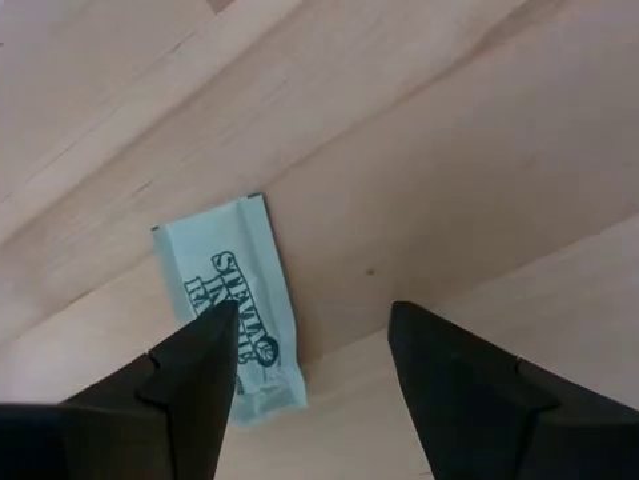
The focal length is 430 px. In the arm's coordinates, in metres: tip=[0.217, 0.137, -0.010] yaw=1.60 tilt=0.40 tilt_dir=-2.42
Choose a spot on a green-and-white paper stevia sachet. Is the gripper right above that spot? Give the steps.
Green-and-white paper stevia sachet: at (216, 251)
Spot straight below the gripper: (309, 311)
Offset right in the picture ≈ -0.028 m
Offset up in the picture ≈ 0.017 m
Picture right, in the arm's axes = (cos(yaw), sin(yaw)) = (cos(1.60), sin(1.60)) = (-0.029, 1.000)
Picture up, in the arm's axes = (-sin(yaw), cos(yaw)) = (-1.000, -0.029)
Move = offset right · picture right + offset up · picture up = -0.028 · (-0.029, 1.000) + 0.017 · (-1.000, -0.029) = (-0.016, -0.028) m
Target = tip + move = (0.217, 0.137) + (-0.016, -0.028) = (0.201, 0.109) m
Length of the move = √((-0.016)² + (-0.028)²) = 0.032 m
Lined up (within 0.02 m)? 0.032 ≥ 0.02, so no
